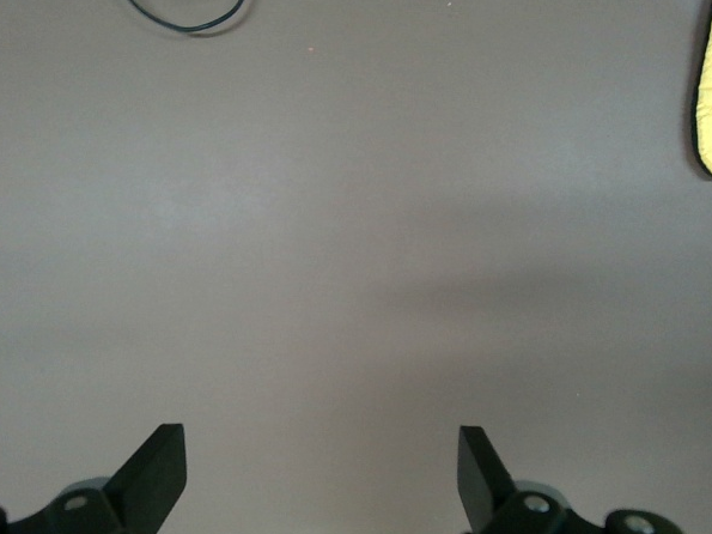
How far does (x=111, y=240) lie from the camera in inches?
20.85

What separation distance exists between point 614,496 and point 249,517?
0.463 m

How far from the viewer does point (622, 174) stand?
528mm

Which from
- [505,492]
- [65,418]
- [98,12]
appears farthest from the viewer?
[65,418]

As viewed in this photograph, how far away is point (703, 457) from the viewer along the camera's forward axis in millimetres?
574

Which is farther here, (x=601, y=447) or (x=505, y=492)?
(x=601, y=447)

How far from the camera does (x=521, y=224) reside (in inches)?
21.00

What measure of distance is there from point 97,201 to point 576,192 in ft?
1.789

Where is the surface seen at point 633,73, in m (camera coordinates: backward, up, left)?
(-0.514, 0.213, -0.305)

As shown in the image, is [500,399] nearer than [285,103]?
No

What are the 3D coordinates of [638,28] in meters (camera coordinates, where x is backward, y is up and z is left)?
(-0.509, 0.259, -0.306)

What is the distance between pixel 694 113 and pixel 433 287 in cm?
34.3

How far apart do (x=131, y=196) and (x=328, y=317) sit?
264mm

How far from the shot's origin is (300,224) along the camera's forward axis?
0.530 m

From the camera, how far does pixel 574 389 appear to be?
1.836 feet

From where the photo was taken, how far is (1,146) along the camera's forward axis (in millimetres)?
515

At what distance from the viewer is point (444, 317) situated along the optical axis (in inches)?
21.46

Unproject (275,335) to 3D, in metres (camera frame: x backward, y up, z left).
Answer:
(-0.546, -0.081, 0.095)

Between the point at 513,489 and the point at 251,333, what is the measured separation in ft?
1.511

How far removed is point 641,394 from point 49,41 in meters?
0.793

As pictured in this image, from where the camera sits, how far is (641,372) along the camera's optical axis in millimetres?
558

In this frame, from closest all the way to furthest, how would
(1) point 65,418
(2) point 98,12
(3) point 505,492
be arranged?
1. (3) point 505,492
2. (2) point 98,12
3. (1) point 65,418
